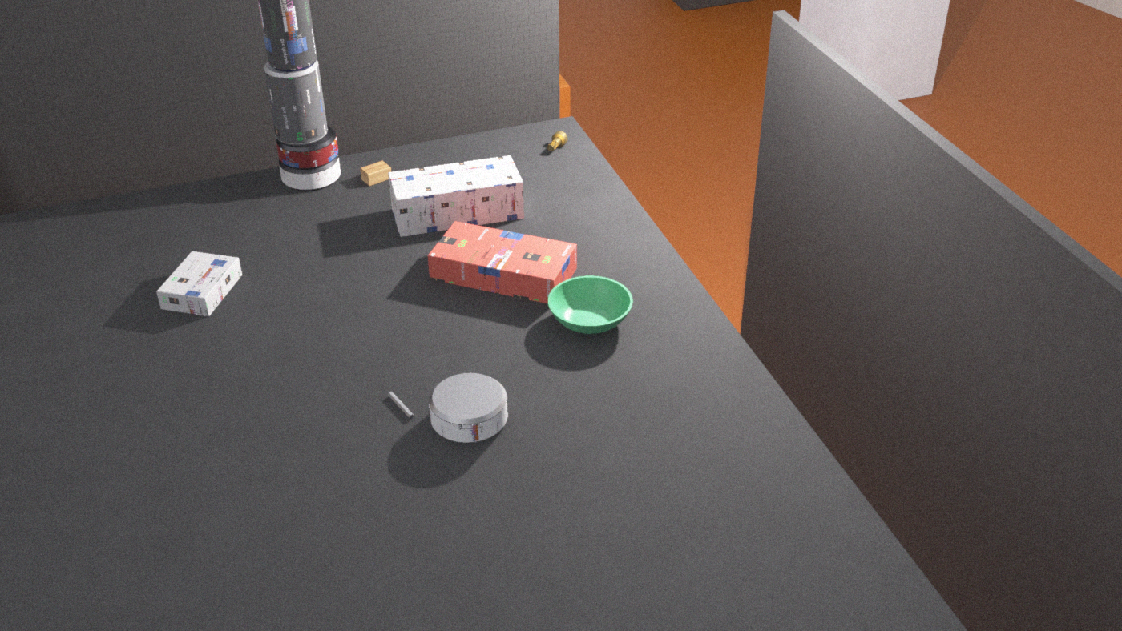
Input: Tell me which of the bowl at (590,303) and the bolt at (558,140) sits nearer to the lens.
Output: bowl
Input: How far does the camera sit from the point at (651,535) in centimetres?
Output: 119
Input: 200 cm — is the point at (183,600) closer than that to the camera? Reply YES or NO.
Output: YES
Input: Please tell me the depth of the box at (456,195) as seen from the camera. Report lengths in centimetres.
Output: 161
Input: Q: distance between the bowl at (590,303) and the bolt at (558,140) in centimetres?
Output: 40
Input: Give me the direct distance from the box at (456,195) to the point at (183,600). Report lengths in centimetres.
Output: 68
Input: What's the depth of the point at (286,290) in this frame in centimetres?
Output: 153
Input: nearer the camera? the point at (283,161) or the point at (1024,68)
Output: point at (283,161)
